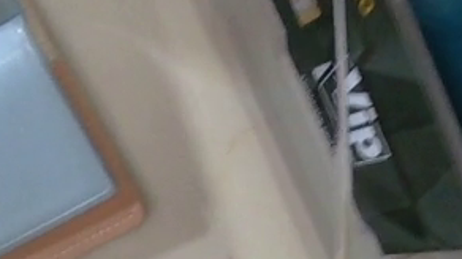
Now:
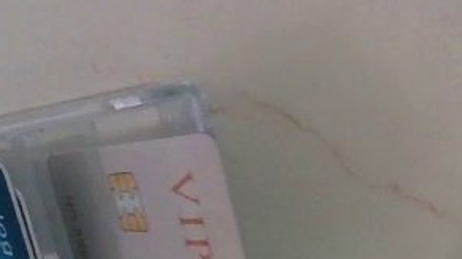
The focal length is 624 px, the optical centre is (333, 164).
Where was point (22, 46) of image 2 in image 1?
out of view
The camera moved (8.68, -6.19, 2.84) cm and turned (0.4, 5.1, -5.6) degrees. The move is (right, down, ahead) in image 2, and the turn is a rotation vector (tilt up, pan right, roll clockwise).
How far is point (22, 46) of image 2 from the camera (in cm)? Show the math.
Same point in image 1: out of view, so can't triangulate
Depth by eye ≈ 15.5 cm
